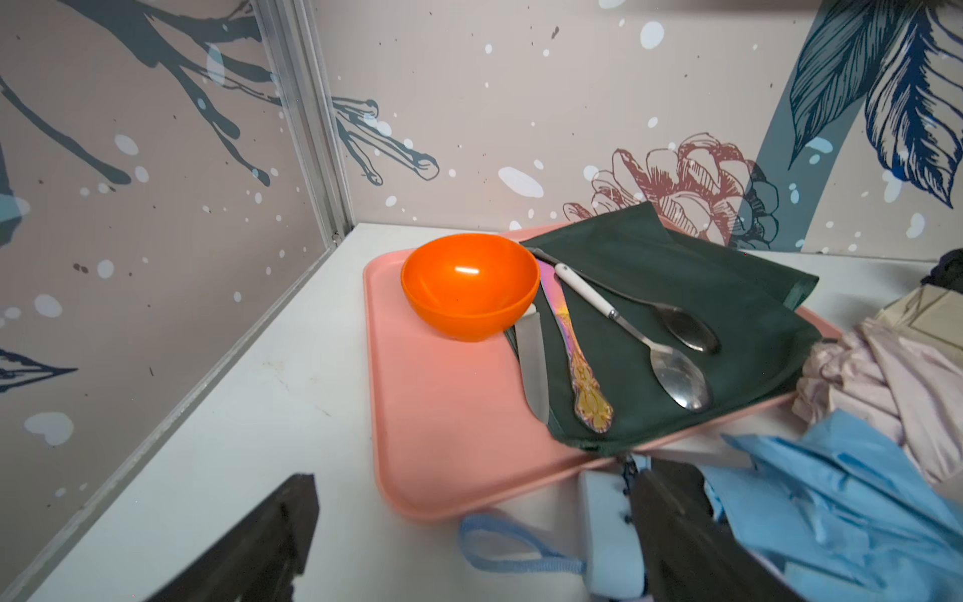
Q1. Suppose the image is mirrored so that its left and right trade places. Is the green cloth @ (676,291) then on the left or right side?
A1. left

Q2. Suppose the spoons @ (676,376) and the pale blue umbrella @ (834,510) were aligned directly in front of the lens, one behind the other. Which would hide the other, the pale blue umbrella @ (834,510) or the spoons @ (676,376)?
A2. the pale blue umbrella

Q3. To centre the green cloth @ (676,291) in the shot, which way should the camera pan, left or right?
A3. right

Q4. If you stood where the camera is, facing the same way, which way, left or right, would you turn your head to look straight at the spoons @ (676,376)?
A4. right

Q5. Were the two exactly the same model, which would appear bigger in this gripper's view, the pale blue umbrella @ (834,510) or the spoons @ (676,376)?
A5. the pale blue umbrella

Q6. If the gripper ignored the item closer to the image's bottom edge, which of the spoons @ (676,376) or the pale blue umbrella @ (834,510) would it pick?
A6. the spoons

